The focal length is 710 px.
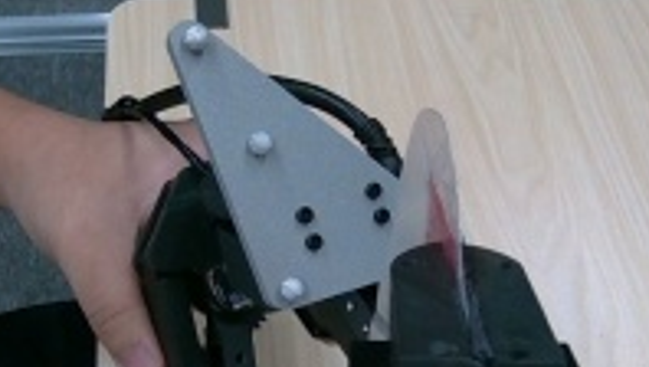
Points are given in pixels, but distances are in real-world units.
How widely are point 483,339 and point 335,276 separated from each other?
0.098 metres

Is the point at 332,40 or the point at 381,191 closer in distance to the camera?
the point at 381,191

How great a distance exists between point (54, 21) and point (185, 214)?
4.024ft

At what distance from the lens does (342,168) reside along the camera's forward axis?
0.598 feet

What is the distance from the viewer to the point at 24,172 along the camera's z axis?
275 millimetres

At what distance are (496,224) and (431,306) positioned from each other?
315mm

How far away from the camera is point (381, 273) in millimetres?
185

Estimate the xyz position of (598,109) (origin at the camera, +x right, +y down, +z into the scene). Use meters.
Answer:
(0.175, -0.047, 0.447)

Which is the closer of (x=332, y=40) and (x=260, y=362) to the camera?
(x=260, y=362)

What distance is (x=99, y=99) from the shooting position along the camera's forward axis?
4.204ft

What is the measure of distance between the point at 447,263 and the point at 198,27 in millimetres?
91

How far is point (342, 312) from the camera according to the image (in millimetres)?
246

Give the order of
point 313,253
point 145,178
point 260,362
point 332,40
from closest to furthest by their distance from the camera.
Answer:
1. point 313,253
2. point 145,178
3. point 260,362
4. point 332,40

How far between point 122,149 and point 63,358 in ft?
0.722

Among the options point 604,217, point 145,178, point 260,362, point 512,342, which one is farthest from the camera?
point 604,217

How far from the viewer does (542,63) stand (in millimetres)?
470

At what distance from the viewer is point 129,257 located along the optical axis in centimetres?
24.2

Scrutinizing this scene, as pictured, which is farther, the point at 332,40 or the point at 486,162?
the point at 332,40

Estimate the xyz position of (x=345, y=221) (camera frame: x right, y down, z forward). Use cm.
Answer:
(0.6, 1.0, 18.1)

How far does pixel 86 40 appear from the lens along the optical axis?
51.70 inches

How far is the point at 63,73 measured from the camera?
1.287 m

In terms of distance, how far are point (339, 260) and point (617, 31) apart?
39.1 centimetres

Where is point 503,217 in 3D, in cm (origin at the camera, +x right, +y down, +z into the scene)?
(10.2, 2.0, 39.7)
